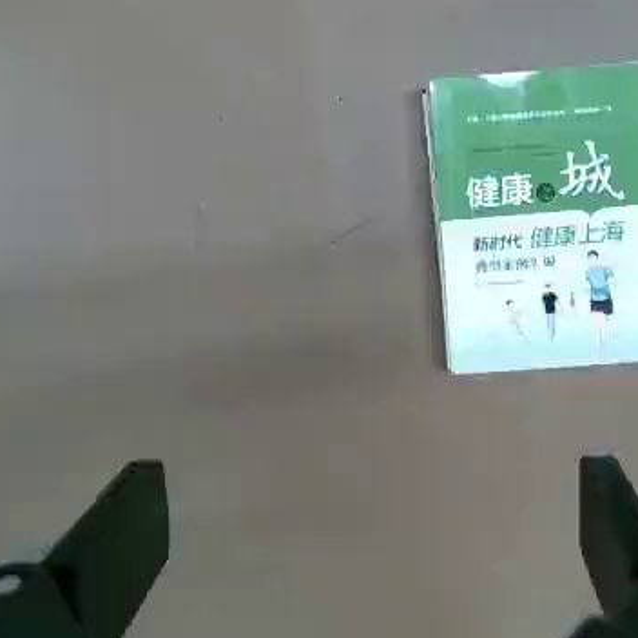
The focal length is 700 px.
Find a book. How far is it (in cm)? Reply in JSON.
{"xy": [542, 153], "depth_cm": 55.8}
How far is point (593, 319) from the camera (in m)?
0.57
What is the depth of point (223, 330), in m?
0.61
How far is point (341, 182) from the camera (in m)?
0.60
